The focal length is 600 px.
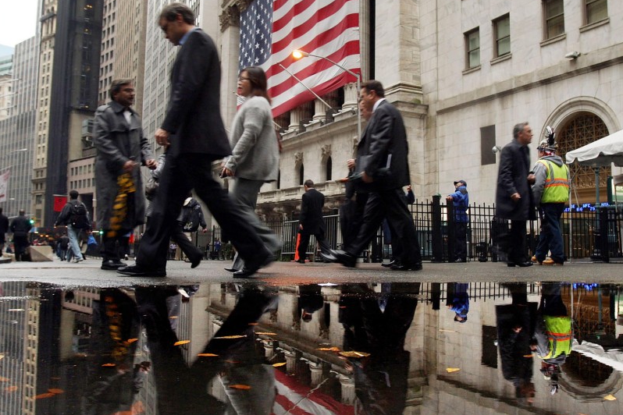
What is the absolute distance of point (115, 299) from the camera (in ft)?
13.1

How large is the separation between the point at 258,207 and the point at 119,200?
119ft

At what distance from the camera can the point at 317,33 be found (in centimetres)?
3302

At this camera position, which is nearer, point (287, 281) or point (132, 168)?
point (287, 281)

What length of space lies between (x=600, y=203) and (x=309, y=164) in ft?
72.8

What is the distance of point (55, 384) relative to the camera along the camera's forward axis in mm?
1909

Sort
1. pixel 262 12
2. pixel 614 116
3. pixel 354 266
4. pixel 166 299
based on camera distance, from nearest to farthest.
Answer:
pixel 166 299
pixel 354 266
pixel 614 116
pixel 262 12

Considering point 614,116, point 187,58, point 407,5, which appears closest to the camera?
point 187,58

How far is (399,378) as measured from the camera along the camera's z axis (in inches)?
78.7

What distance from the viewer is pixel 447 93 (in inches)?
1045

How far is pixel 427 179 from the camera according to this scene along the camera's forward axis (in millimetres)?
27143

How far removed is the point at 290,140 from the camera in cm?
3900

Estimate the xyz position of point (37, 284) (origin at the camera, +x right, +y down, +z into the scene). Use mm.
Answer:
(-2429, 681, 5342)

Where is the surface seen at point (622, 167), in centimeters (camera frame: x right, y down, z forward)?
(906, -117, 1732)

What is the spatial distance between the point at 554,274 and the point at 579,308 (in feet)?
12.2

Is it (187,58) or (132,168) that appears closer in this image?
(187,58)

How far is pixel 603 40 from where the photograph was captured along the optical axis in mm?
19650

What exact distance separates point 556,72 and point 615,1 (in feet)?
9.57

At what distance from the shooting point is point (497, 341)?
2.69 m

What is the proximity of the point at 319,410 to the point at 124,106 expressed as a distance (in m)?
6.65

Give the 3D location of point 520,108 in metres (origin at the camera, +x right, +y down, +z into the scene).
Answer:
(7.94, -3.79, 22.57)

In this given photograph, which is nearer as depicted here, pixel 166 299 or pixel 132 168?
pixel 166 299

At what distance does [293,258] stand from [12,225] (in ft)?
42.3
